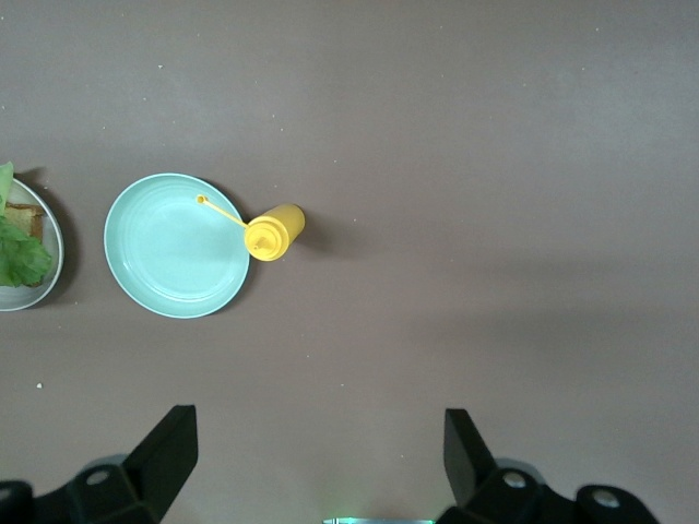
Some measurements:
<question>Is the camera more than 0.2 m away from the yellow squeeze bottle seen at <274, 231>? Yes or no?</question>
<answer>yes</answer>
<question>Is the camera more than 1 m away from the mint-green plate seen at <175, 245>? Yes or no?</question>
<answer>no</answer>
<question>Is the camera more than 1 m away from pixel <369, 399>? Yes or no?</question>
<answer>no</answer>
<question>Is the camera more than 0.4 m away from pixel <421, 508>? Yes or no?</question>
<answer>yes</answer>
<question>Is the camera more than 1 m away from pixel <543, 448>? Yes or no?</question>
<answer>no</answer>
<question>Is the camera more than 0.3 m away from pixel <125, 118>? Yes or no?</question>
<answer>yes</answer>
